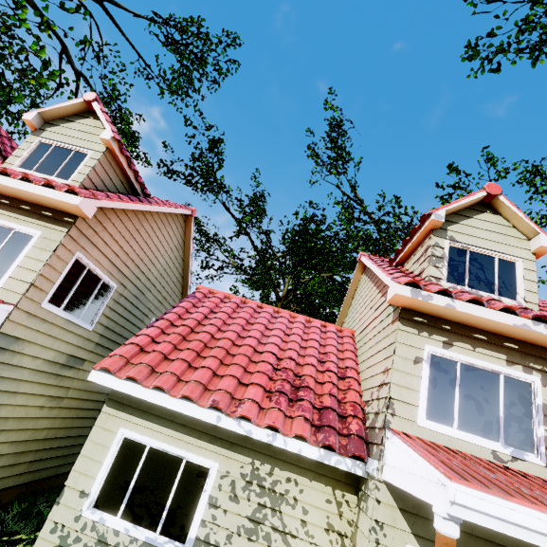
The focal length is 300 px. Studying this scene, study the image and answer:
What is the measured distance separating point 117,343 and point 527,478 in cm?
1004

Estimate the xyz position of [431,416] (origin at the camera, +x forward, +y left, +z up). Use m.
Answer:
(5.09, -2.67, -2.42)

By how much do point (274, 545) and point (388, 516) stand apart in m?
1.99

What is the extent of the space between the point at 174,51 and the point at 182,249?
18989 mm

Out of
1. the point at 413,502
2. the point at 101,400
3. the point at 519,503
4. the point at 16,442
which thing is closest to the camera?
the point at 519,503

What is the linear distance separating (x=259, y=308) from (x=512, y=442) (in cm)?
670

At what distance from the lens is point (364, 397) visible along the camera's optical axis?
650cm

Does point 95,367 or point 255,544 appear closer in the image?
point 255,544

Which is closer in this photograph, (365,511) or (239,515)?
(365,511)

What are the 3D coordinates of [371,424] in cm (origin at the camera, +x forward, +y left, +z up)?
(560, -181, -281)

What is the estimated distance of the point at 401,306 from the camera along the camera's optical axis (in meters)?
5.87

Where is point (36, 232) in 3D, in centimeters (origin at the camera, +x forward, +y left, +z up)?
(649, 509, 86)

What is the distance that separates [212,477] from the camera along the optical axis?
17.6 ft

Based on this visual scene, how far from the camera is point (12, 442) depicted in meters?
6.57

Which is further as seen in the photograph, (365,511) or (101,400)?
(101,400)

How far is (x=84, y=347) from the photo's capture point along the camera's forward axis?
804 centimetres

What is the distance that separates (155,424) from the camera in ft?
18.8

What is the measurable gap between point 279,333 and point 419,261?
395 cm

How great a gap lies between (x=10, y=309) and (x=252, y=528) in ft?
19.4

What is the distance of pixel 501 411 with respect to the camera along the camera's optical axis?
201 inches

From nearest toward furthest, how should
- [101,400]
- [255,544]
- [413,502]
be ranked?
[413,502]
[255,544]
[101,400]

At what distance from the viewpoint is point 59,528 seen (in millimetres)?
5024

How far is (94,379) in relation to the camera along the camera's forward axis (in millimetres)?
5612
